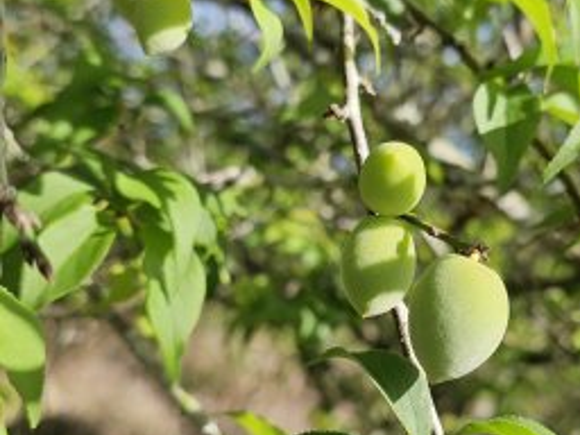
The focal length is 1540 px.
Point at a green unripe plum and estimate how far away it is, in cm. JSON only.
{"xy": [456, 316], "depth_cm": 33.0}
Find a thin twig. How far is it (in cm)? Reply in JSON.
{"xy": [361, 155], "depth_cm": 36.3}
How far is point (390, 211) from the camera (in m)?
0.35
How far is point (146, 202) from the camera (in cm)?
43.1
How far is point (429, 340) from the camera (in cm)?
33.2
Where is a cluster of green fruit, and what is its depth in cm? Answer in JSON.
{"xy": [442, 286], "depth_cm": 33.3}
